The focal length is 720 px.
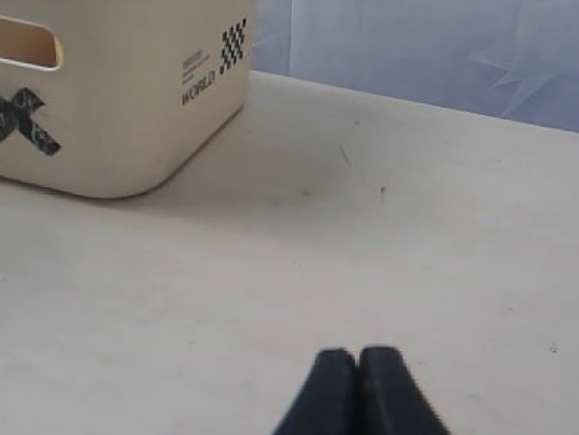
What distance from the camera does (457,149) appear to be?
1.960 ft

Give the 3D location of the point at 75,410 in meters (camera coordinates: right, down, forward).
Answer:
(-0.097, 0.088, 0.348)

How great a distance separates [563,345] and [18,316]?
29.5 centimetres

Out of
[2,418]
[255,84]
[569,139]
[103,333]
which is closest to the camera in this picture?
[2,418]

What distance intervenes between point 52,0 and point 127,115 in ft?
0.261

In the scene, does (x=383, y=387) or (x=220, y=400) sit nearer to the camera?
(x=383, y=387)

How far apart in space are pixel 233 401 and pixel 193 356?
37mm

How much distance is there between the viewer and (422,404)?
96mm

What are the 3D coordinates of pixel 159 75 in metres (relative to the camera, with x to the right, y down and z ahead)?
(-0.080, -0.088, 0.460)

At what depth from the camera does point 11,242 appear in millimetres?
454

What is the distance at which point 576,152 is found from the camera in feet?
1.992

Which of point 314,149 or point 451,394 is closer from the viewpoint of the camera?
point 451,394

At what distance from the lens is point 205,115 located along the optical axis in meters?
0.549

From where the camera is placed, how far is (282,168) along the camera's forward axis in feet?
1.814

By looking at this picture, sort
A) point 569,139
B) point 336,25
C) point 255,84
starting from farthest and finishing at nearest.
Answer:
point 336,25
point 255,84
point 569,139

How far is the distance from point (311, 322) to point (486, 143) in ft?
0.939

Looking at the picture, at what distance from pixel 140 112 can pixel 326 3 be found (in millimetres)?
386

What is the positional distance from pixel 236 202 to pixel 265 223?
0.107 feet

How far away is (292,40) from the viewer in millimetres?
824

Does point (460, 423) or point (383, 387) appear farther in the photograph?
point (460, 423)

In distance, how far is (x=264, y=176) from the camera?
54.2 cm

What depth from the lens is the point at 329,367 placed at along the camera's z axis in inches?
4.27

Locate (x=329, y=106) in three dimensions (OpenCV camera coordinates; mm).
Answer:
(36, -101, 657)
